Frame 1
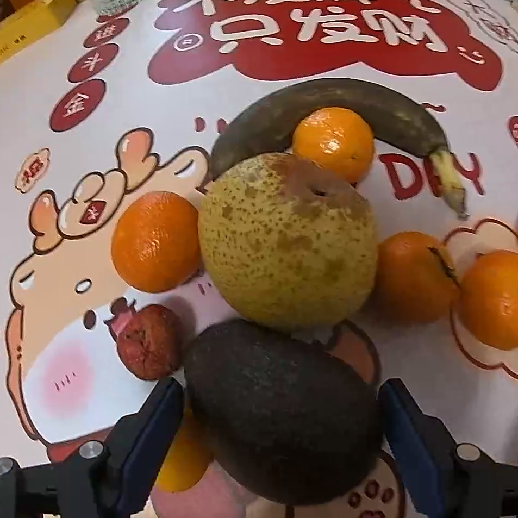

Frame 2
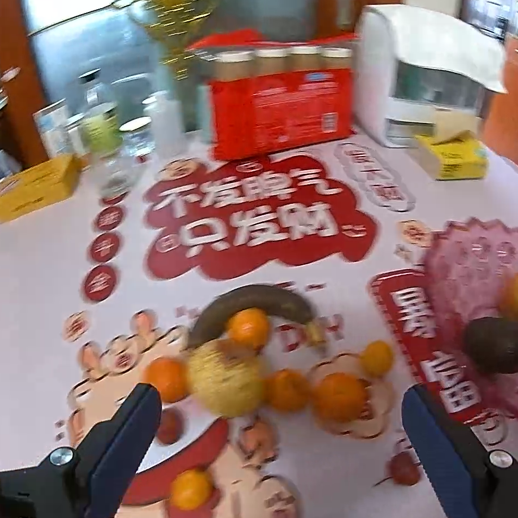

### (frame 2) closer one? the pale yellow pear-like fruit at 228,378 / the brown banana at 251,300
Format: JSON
{"answer": "pale yellow pear-like fruit"}

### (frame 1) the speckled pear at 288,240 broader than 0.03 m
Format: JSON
{"answer": true}

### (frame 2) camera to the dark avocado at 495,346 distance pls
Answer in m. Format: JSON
{"answer_m": 0.288}

